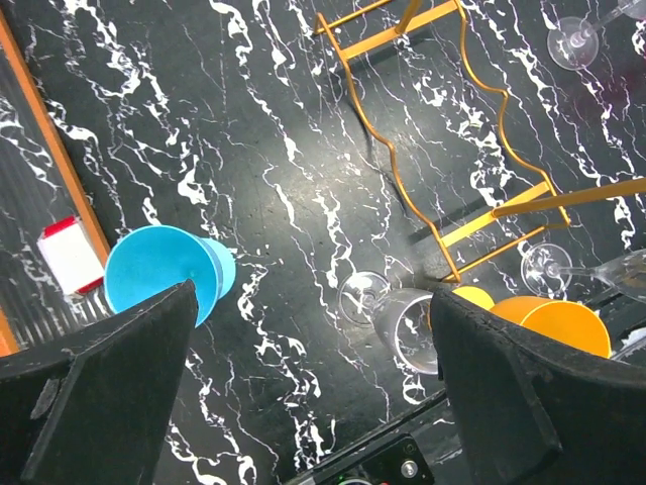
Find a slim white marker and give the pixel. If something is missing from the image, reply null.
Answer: null
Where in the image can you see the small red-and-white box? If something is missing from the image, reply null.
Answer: (71, 255)
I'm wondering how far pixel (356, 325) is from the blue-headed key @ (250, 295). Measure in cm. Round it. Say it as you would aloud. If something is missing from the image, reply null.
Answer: null
